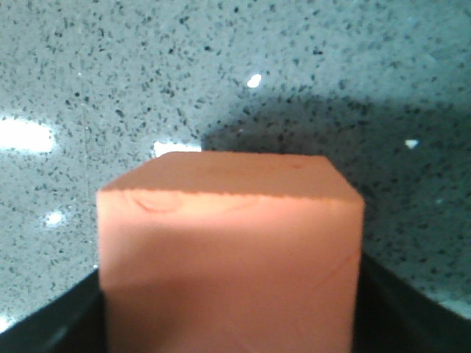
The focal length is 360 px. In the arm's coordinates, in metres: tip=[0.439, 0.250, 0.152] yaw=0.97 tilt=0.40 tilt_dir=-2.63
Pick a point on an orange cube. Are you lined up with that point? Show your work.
Orange cube: pixel (229, 251)
Where the gripper would land: (242, 267)
Offset right in the image: about 0.011 m, ignoring height (the point only appears left of the landing spot because of the viewpoint)
Offset up in the image: about 0.022 m
Image right, in the arm's axes = (cos(yaw), sin(yaw)) = (cos(0.97), sin(0.97)) = (0.565, 0.825)
Image up, in the arm's axes = (-sin(yaw), cos(yaw)) = (-0.825, 0.565)
Move = offset right * image right + offset up * image up = 0.011 * (0.565, 0.825) + 0.022 * (-0.825, 0.565) = (-0.012, 0.022) m
Target = tip + move = (0.439, 0.250) + (-0.012, 0.022) = (0.427, 0.272) m
Length of the move = sqrt((-0.012)^2 + 0.022^2) = 0.025 m
Lined up (within 0.02 m)? 0.025 >= 0.02, so no
